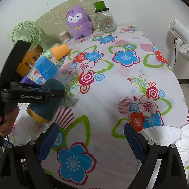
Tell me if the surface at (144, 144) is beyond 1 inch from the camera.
yes

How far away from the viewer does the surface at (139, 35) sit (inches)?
The z-distance from the camera to the surface at (139, 35) is 11.6 inches.

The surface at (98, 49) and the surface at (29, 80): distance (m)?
The surface at (98, 49) and the surface at (29, 80) are 0.272 metres apart.

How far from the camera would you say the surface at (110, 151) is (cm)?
In this image, the depth of the surface at (110, 151) is roughly 12.5 centimetres.

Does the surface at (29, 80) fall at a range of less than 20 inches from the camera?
yes

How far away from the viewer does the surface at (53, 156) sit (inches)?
The surface at (53, 156) is at a depth of 5.8 inches.

